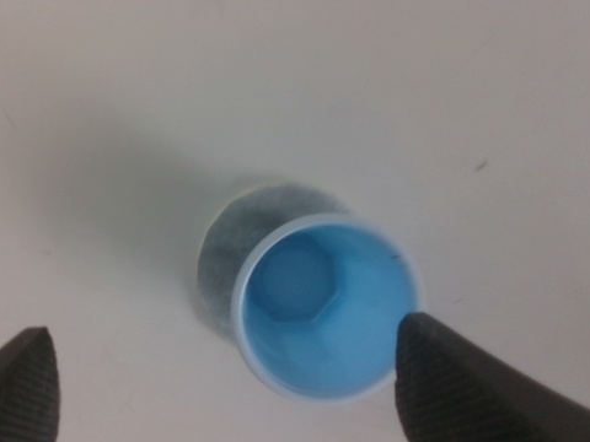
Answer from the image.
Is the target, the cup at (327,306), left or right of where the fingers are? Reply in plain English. For the cup at (327,306), it's right.
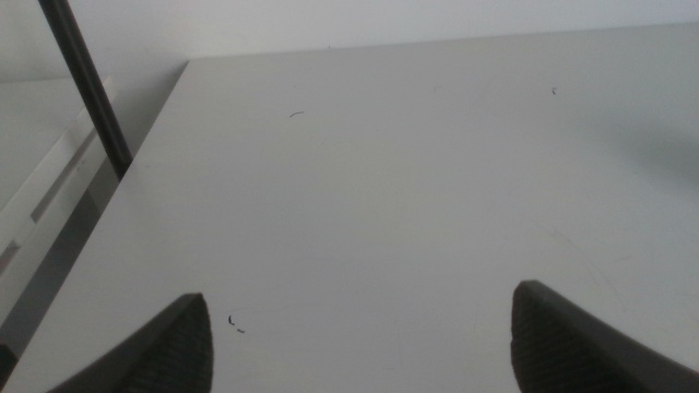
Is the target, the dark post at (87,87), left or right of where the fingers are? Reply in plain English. For the dark post at (87,87), it's left.
